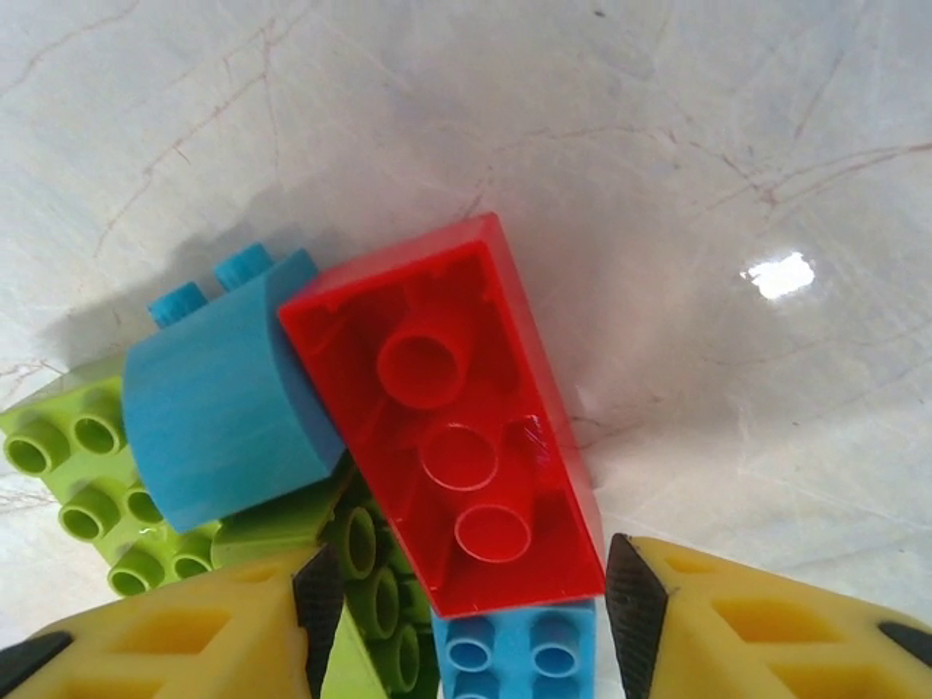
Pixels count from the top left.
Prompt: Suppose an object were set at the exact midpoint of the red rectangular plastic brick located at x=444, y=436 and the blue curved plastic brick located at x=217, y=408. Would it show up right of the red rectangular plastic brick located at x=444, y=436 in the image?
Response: no

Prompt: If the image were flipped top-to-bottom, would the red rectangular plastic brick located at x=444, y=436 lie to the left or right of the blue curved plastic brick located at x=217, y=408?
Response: right

